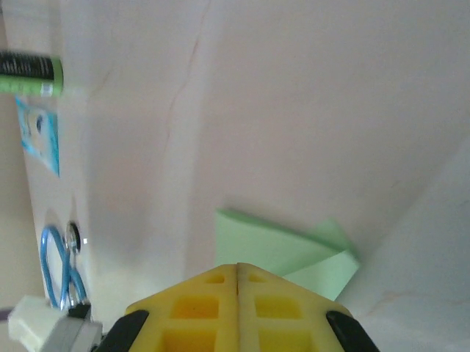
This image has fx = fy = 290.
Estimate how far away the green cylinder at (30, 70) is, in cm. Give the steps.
Real span ≈ 4.8 cm
Edges: (29, 94), (32, 54)
Span in the image = √((32 - 29)² + (94 - 54)²) = 40 px
Depth = focal length · real span / span in the image = 290 · 4.8 / 40 = 34.8 cm
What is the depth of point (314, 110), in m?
0.126
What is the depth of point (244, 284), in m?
0.075
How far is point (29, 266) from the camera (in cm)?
62.4
